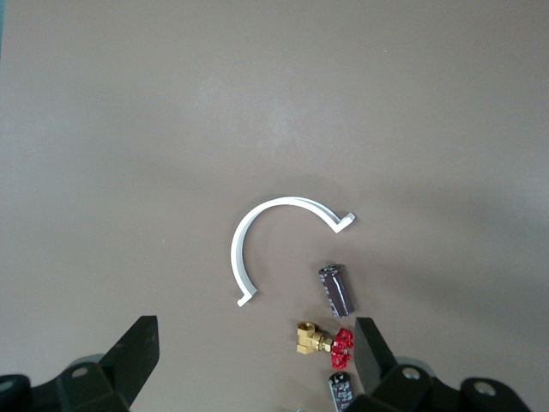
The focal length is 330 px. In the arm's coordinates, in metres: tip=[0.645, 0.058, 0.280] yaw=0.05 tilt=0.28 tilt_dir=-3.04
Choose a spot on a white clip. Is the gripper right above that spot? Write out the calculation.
White clip: at (338, 223)
Where the gripper would land: (330, 234)
Gap right in the picture ≈ 0.013 m
Gap up in the picture ≈ 0.017 m
Picture right, in the arm's axes = (cos(yaw), sin(yaw)) = (cos(0.05), sin(0.05)) = (0.999, 0.050)
Picture up, in the arm's axes = (-sin(yaw), cos(yaw)) = (-0.050, 0.999)
Move = gap right * picture right + gap up * picture up = 0.013 * (0.999, 0.050) + 0.017 * (-0.050, 0.999) = (0.012, 0.018) m
New position = tip + move = (0.645, 0.058) + (0.012, 0.018) = (0.657, 0.076) m
Length of the move = sqrt(0.012^2 + 0.018^2) = 0.022 m
Lined up (within 0.02 m)? 0.022 >= 0.02, so no
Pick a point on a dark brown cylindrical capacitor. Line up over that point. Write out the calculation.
Dark brown cylindrical capacitor: at (341, 305)
Where the gripper would land: (330, 234)
Gap right in the picture ≈ 0.017 m
Gap up in the picture ≈ -0.086 m
Picture right, in the arm's axes = (cos(yaw), sin(yaw)) = (cos(0.05), sin(0.05)) = (0.999, 0.050)
Picture up, in the arm's axes = (-sin(yaw), cos(yaw)) = (-0.050, 0.999)
Move = gap right * picture right + gap up * picture up = 0.017 * (0.999, 0.050) + (-0.086) * (-0.050, 0.999) = (0.021, -0.085) m
New position = tip + move = (0.645, 0.058) + (0.021, -0.085) = (0.666, -0.027) m
Length of the move = sqrt(0.021^2 + (-0.085)^2) = 0.088 m
Lined up before the move (within 0.02 m)? 0.088 >= 0.02, so no
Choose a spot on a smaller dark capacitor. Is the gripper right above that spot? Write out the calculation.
Smaller dark capacitor: at (340, 381)
Where the gripper would land: (330, 234)
Gap right in the picture ≈ 0.013 m
Gap up in the picture ≈ -0.196 m
Picture right, in the arm's axes = (cos(yaw), sin(yaw)) = (cos(0.05), sin(0.05)) = (0.999, 0.050)
Picture up, in the arm's axes = (-sin(yaw), cos(yaw)) = (-0.050, 0.999)
Move = gap right * picture right + gap up * picture up = 0.013 * (0.999, 0.050) + (-0.196) * (-0.050, 0.999) = (0.023, -0.195) m
New position = tip + move = (0.645, 0.058) + (0.023, -0.195) = (0.668, -0.137) m
Length of the move = sqrt(0.023^2 + (-0.195)^2) = 0.196 m
Lined up (within 0.02 m)? 0.196 >= 0.02, so no
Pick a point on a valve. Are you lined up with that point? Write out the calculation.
Valve: at (313, 339)
Where the gripper would land: (330, 234)
Gap right in the picture ≈ -0.021 m
Gap up in the picture ≈ -0.138 m
Picture right, in the arm's axes = (cos(yaw), sin(yaw)) = (cos(0.05), sin(0.05)) = (0.999, 0.050)
Picture up, in the arm's axes = (-sin(yaw), cos(yaw)) = (-0.050, 0.999)
Move = gap right * picture right + gap up * picture up = -0.021 * (0.999, 0.050) + (-0.138) * (-0.050, 0.999) = (-0.014, -0.139) m
New position = tip + move = (0.645, 0.058) + (-0.014, -0.139) = (0.631, -0.081) m
Length of the move = sqrt((-0.014)^2 + (-0.139)^2) = 0.140 m
Lined up (within 0.02 m)? 0.140 >= 0.02, so no
